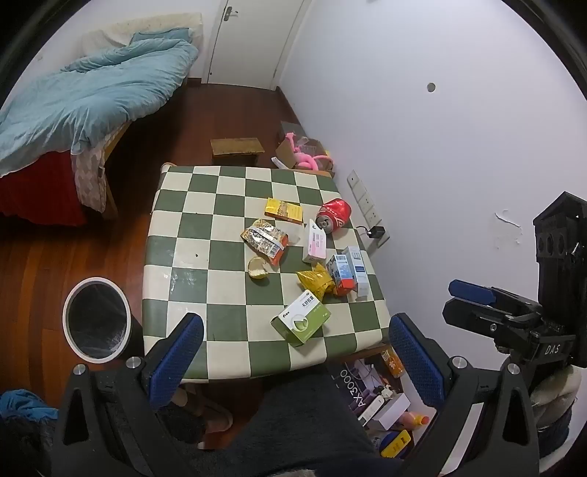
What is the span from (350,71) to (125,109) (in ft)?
4.09

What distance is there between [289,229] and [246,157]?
0.74 meters

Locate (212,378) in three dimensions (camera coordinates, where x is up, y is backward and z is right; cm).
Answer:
(-23.6, -34.2, -15.1)

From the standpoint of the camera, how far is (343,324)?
48.7 centimetres

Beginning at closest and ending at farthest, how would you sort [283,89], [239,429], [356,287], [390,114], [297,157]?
1. [356,287]
2. [239,429]
3. [390,114]
4. [297,157]
5. [283,89]

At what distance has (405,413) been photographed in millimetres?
703

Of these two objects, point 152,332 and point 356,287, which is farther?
point 356,287

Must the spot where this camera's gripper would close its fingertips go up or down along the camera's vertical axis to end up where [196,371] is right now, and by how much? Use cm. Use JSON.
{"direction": "down", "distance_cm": 18.7}

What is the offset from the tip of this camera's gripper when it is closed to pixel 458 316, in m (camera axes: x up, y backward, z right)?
(-0.010, 0.014, 0.110)

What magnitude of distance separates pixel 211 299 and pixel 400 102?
1.05 meters

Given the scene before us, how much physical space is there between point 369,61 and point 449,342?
141.1 centimetres

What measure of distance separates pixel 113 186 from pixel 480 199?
1.67 meters

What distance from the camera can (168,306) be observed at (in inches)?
15.01

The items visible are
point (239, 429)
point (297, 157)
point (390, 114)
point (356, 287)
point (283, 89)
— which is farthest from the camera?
point (283, 89)

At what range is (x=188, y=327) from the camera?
0.312ft

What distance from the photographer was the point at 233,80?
2.07m

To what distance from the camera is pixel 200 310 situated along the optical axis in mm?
401

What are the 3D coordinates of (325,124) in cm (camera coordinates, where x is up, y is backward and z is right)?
(86.0, -138.0, 20.6)

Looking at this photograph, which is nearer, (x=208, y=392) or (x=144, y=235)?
(x=208, y=392)

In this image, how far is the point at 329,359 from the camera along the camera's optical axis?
0.44m

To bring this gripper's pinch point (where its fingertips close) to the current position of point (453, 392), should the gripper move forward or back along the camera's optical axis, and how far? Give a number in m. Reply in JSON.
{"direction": "back", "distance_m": 0.079}

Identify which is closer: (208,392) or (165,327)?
(165,327)

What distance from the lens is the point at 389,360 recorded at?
0.84 m

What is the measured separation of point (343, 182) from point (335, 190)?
0.55m

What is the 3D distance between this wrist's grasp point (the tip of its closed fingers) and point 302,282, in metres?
0.35

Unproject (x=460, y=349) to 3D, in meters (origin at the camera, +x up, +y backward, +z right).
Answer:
(-0.359, -0.583, 0.589)

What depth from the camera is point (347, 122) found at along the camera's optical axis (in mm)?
1153
